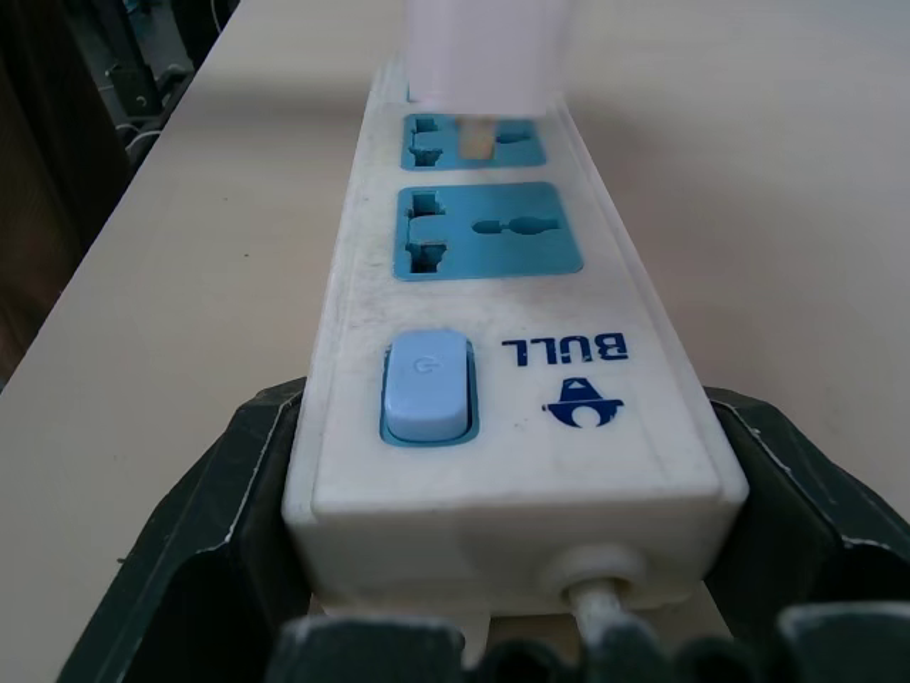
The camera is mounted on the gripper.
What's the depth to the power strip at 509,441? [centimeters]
7.0 cm

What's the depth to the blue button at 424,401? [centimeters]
7.1 cm

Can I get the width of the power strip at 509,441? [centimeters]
5.7 cm

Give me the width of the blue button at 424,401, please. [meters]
0.010 m

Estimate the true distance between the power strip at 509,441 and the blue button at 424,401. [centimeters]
1.2 cm

